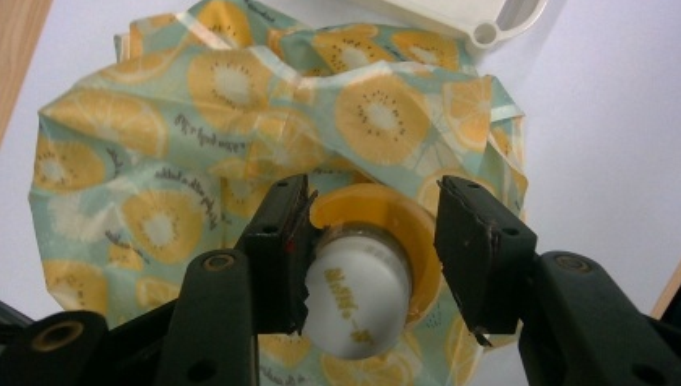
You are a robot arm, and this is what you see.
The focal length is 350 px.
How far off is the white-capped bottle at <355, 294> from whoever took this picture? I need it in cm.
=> ~9.5 cm
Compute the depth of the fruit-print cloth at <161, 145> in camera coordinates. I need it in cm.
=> ~17.8 cm
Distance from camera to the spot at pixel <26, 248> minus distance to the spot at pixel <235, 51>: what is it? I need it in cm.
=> ~12.2 cm
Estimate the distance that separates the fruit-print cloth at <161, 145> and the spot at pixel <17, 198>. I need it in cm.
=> ~22.6 cm
